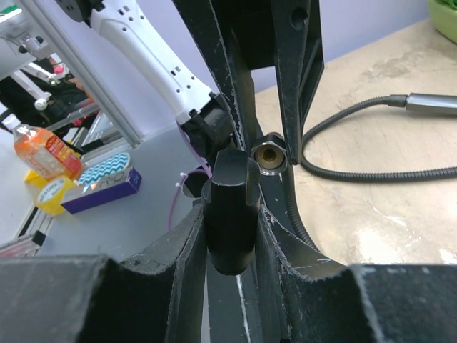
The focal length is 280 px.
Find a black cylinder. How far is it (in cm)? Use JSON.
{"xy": [230, 194], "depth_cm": 10.6}
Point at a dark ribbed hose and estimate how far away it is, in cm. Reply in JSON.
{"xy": [394, 100], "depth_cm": 46.7}
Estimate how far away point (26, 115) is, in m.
1.341
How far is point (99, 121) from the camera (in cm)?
118.1
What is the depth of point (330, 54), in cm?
71.7
